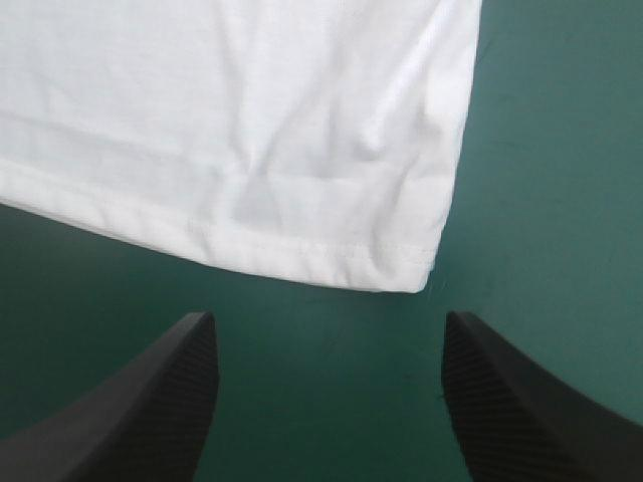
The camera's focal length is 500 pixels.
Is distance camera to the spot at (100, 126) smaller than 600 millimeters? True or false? true
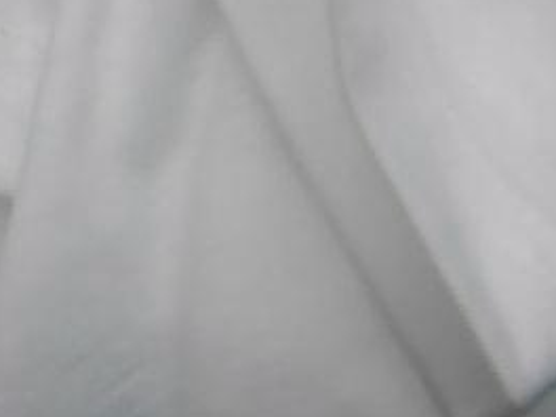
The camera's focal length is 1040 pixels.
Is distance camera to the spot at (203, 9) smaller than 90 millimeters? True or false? false
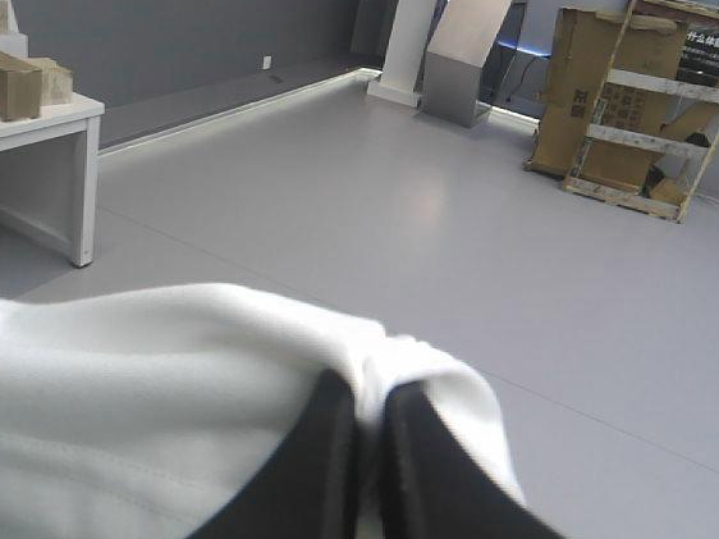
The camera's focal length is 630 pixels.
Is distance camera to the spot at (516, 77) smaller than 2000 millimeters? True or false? false
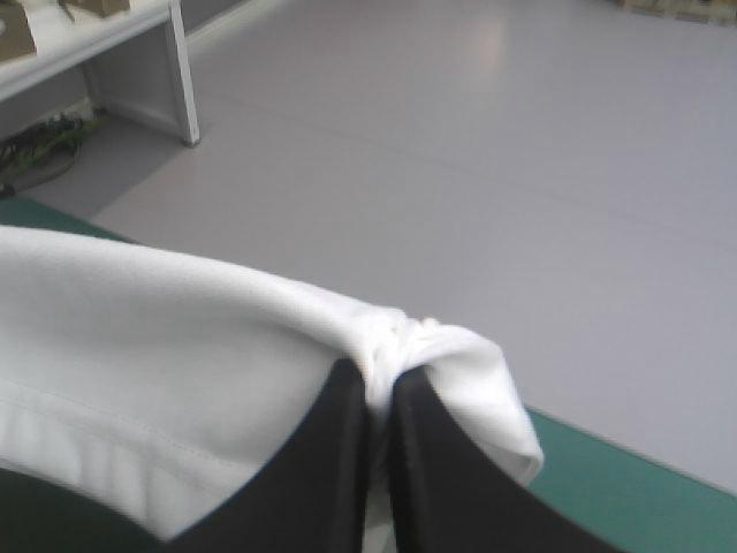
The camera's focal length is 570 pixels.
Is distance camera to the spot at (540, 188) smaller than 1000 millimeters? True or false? false
